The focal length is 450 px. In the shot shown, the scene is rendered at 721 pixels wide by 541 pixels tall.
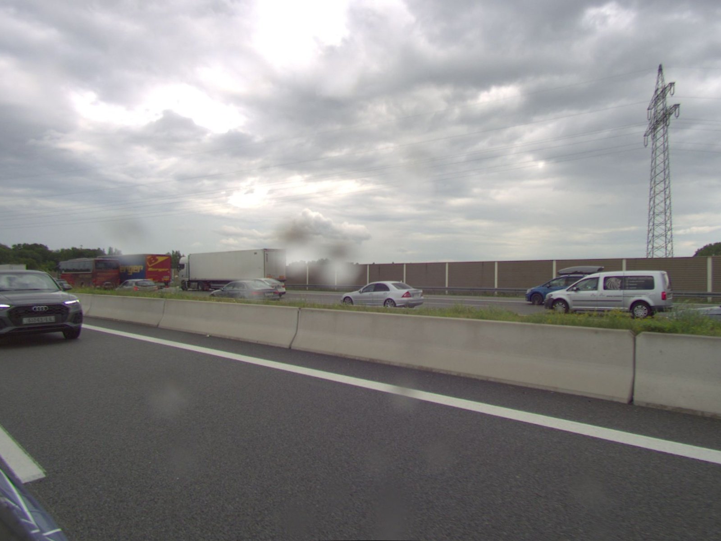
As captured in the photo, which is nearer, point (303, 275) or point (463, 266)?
point (463, 266)

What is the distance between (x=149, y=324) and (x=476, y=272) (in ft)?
104

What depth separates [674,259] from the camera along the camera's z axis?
30.1m

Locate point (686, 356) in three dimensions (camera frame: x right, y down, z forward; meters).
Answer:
(3.48, 0.89, 4.72)

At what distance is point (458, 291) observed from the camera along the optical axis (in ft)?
129

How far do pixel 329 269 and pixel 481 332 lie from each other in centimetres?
4702

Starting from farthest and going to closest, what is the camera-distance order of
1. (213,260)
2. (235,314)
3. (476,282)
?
(213,260)
(476,282)
(235,314)

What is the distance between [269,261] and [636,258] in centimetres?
2912

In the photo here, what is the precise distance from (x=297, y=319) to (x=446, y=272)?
34623mm

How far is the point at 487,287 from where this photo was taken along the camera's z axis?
39438 millimetres

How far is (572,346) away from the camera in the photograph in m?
5.45

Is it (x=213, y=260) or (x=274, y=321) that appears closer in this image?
(x=274, y=321)

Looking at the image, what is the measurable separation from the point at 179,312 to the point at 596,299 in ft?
51.0

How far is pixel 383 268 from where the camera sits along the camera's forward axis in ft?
156

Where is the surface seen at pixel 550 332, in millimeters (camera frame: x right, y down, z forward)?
(2429, 767, 5670)

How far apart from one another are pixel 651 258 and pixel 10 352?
115 ft

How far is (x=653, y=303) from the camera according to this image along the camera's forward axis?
16.7 m

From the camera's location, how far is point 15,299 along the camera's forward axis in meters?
12.0

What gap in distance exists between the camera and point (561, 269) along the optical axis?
115 feet

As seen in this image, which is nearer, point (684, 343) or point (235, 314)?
point (684, 343)

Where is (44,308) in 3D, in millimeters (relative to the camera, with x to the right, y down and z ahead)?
(-8666, 1012, 12560)

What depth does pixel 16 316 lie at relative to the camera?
12074mm

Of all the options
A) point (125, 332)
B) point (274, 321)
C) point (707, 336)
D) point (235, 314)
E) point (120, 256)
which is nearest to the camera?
point (707, 336)
